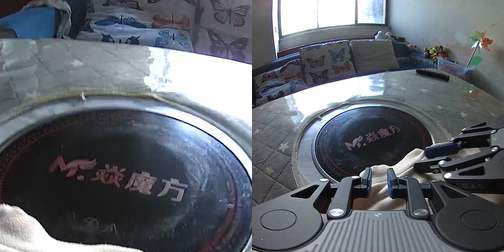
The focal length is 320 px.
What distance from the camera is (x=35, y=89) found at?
390 millimetres

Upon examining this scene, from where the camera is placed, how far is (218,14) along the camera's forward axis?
156.8cm

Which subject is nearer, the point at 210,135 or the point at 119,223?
the point at 119,223

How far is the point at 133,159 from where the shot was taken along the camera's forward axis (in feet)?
0.892

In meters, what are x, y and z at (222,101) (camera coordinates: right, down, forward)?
(0.117, -0.032, 0.373)

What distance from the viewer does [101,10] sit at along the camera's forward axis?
67.71 inches

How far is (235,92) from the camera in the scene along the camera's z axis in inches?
15.62

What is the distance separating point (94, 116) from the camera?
33.3 cm

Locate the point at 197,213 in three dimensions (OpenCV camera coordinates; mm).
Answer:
(52, 61, 218)

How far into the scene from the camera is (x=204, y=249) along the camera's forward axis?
191 millimetres

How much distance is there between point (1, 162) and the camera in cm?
26.6

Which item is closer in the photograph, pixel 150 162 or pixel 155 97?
pixel 150 162

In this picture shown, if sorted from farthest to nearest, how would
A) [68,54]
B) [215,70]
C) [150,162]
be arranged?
[68,54] > [215,70] > [150,162]

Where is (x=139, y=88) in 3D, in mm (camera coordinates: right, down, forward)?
(17, -47, 394)

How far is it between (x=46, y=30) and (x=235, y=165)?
1.488 meters

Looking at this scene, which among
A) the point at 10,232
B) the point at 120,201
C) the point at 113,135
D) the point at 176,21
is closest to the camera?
the point at 10,232

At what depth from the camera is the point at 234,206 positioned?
0.738 ft

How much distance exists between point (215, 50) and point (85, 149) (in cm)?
146.2

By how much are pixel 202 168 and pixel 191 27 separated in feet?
4.988

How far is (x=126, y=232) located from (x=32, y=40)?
494mm

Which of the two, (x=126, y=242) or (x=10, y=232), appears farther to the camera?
(x=126, y=242)

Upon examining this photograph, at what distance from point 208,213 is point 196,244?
3.1 centimetres

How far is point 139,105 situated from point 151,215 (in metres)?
0.164
